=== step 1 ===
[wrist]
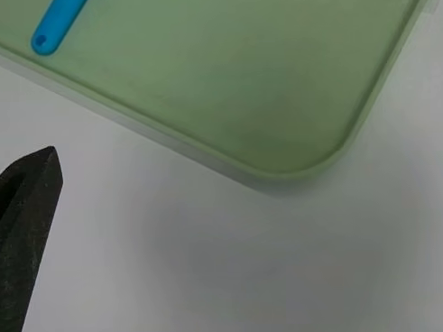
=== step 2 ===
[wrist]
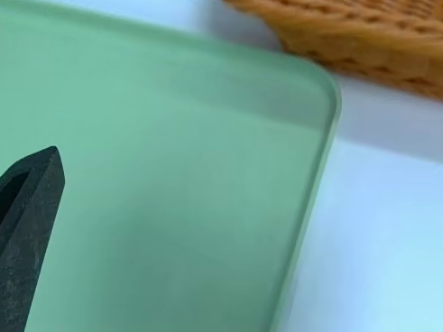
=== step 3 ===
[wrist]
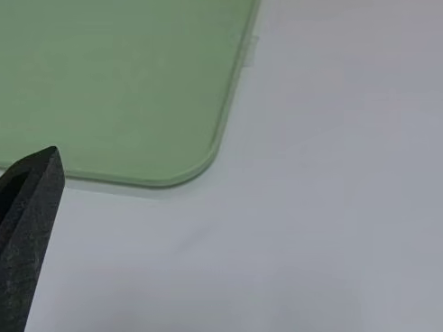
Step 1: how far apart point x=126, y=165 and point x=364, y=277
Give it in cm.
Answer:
12.0
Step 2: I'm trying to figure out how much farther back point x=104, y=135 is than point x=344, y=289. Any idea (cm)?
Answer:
5.7
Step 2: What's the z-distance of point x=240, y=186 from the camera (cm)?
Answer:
33.9
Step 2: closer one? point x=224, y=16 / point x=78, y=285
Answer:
point x=78, y=285
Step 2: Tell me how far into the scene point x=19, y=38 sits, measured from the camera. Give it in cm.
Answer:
40.8
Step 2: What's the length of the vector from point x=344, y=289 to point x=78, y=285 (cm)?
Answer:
14.2
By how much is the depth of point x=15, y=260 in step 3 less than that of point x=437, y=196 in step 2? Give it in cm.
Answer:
23.4
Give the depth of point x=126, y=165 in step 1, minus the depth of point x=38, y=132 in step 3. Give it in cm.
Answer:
-9.8
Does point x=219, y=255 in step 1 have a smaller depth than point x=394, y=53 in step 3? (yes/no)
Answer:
yes
